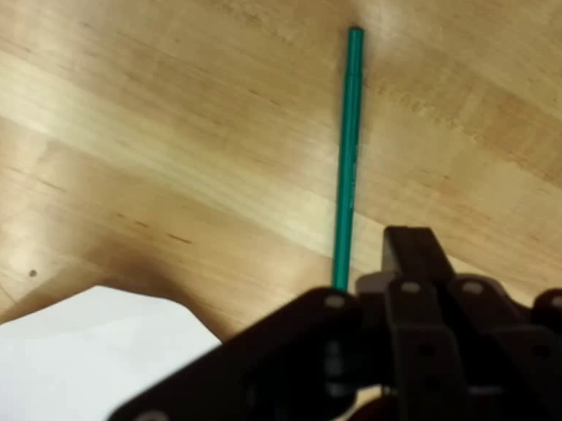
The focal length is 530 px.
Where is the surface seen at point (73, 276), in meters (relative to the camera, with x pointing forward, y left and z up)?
(0.261, 0.098, -0.031)

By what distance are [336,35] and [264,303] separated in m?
0.132

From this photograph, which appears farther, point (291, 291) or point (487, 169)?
point (291, 291)

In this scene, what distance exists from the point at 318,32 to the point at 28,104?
0.400 feet

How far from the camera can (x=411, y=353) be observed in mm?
94

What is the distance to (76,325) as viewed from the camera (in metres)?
0.266

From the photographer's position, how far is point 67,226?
0.818 feet

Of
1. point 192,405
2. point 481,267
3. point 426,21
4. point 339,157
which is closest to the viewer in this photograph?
point 192,405

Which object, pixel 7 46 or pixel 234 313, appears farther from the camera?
pixel 234 313

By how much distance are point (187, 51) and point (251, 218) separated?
0.078 meters

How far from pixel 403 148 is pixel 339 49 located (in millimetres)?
51

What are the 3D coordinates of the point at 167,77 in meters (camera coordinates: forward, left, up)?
(0.218, 0.045, 0.054)

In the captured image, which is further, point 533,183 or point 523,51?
point 533,183

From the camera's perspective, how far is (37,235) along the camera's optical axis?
252 mm

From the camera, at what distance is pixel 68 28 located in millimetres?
211

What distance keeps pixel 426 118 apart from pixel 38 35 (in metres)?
0.159

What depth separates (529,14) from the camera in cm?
20.3

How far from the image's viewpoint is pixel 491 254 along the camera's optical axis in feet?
0.824

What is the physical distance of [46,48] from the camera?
0.215m

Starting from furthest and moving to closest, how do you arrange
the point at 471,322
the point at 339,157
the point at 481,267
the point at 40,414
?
the point at 40,414
the point at 481,267
the point at 339,157
the point at 471,322

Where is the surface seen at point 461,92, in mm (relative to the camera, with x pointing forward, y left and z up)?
(217, -76, 49)

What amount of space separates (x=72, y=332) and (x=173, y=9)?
0.161 m

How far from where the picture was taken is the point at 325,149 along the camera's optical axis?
23.0cm
